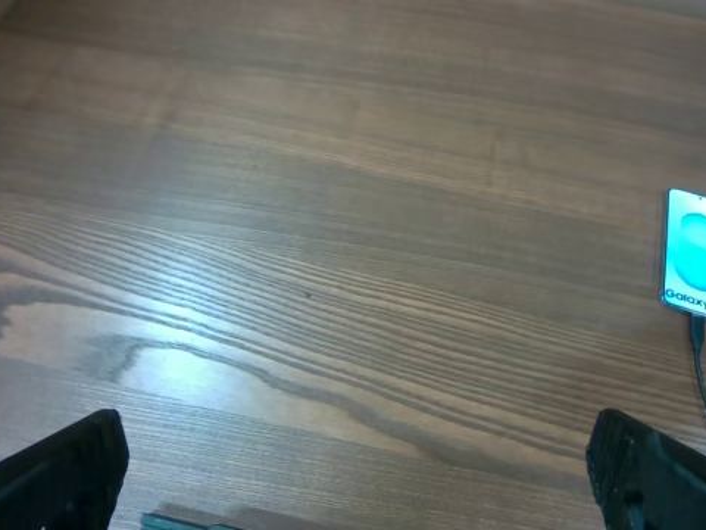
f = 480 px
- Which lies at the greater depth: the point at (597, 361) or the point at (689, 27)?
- The point at (689, 27).
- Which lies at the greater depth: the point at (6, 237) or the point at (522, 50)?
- The point at (522, 50).
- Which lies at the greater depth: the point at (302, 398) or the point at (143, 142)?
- The point at (143, 142).
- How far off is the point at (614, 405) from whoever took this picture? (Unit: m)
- Roughly 0.413 m.
